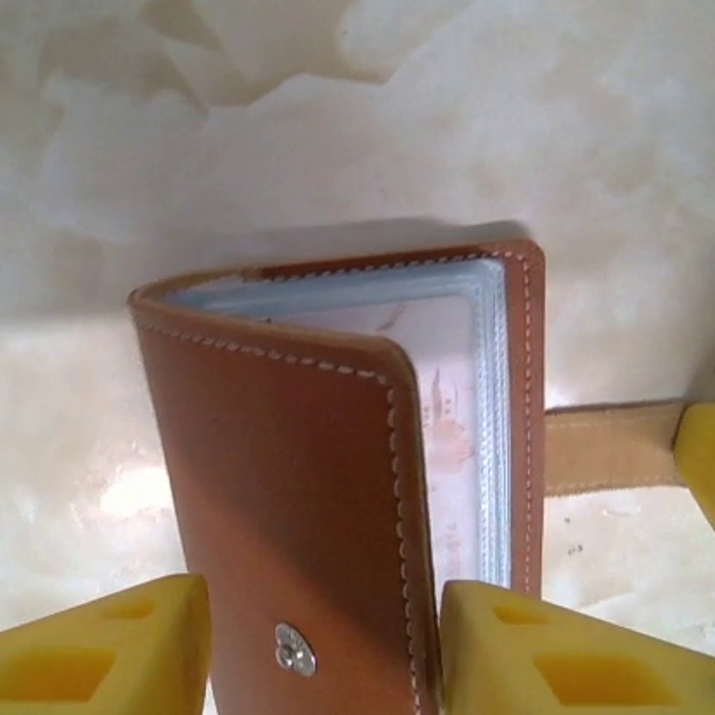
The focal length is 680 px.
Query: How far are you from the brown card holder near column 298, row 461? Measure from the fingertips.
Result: 2 cm.
